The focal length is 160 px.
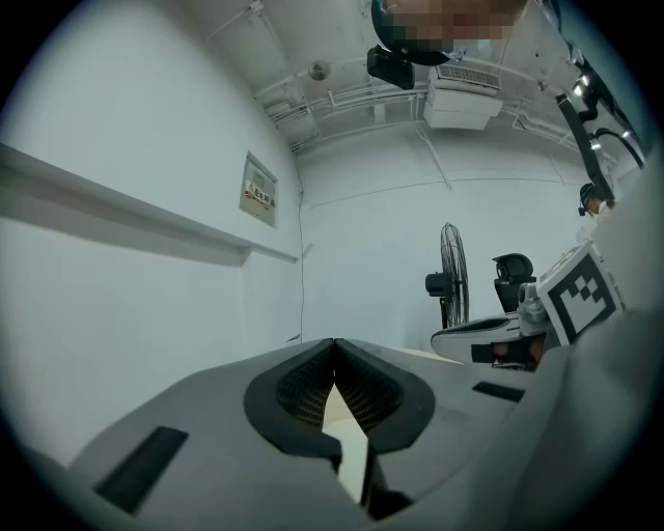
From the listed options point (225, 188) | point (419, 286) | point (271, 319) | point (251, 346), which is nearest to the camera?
point (225, 188)

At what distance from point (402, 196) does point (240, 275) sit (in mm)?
1832

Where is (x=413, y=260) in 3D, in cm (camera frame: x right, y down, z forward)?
(81.2, -2.1, 152.2)

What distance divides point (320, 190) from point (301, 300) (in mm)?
1423

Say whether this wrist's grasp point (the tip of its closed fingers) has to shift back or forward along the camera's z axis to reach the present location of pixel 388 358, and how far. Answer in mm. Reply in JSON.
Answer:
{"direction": "back", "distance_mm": 36}

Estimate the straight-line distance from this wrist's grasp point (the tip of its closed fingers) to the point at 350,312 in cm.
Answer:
155.2

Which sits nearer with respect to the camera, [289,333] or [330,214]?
[289,333]

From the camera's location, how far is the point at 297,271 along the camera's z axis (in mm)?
1747

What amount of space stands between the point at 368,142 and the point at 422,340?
2603mm

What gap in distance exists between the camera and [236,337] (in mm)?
935

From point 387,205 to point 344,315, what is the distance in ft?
4.320

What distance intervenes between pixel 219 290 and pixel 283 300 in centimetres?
62.4

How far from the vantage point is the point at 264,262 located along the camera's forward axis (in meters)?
1.250

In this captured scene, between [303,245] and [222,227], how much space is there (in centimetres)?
109.3

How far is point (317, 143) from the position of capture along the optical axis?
207.6 cm

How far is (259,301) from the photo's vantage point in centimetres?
114.9

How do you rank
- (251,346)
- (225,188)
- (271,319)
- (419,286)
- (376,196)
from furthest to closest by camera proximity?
(376,196) > (419,286) > (271,319) > (251,346) > (225,188)

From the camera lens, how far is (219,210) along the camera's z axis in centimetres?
80.3

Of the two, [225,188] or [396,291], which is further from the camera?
[396,291]

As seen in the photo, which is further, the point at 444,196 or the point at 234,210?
the point at 444,196

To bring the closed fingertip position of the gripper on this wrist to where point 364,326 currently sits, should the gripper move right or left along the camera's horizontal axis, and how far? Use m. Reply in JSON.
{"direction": "right", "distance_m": 0.296}

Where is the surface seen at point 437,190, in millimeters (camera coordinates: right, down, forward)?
(1208, -860, 1562)

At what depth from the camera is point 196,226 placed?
0.688 m

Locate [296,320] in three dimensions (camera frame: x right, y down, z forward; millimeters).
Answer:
(-400, 600, 1530)

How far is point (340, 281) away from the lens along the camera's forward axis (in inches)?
65.72

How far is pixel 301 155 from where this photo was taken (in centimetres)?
216.9

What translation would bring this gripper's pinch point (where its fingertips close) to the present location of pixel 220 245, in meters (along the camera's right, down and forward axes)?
(-0.806, -0.176, 0.836)
